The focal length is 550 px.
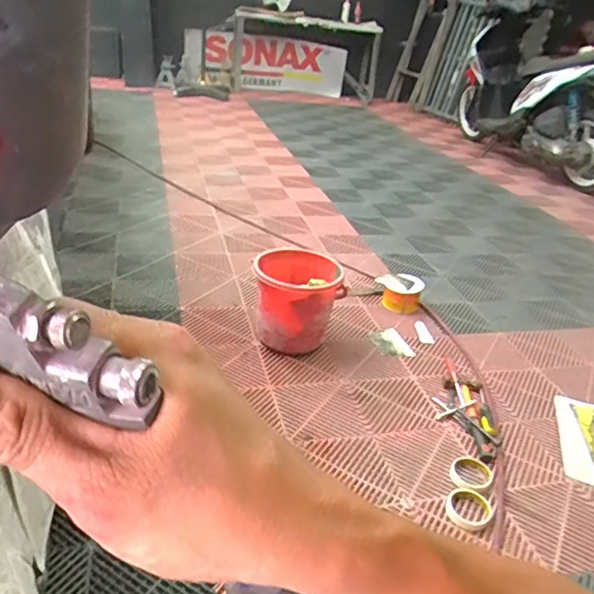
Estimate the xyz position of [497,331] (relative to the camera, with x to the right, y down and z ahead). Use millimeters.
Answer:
(660, 114, 1792)

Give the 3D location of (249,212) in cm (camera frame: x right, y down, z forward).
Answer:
(-22.7, -40.0, 258.7)

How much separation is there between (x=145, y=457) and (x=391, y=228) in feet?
8.180

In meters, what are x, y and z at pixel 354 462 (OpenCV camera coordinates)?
(0.126, 0.366, 1.203)

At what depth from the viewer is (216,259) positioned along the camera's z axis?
2043mm

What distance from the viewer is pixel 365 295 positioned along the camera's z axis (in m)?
1.928

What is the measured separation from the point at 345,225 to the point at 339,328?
1030 millimetres

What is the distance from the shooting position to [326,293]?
1.440m

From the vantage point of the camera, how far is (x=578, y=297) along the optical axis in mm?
2115

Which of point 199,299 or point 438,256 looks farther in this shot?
point 438,256

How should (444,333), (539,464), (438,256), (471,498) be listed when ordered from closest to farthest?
(471,498)
(539,464)
(444,333)
(438,256)

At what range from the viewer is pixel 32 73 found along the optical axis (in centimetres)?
14.5

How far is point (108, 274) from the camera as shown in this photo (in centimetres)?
185.8

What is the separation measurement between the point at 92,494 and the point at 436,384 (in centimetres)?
139.0

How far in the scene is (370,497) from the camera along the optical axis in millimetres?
1114

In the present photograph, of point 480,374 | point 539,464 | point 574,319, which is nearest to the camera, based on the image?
point 539,464

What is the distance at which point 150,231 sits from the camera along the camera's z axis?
2340 millimetres

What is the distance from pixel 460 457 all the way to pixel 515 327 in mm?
772

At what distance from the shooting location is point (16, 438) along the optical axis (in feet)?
0.541

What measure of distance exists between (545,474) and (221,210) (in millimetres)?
1802

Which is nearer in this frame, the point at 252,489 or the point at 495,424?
the point at 252,489

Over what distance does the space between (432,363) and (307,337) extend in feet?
1.258

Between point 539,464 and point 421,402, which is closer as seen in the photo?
point 539,464
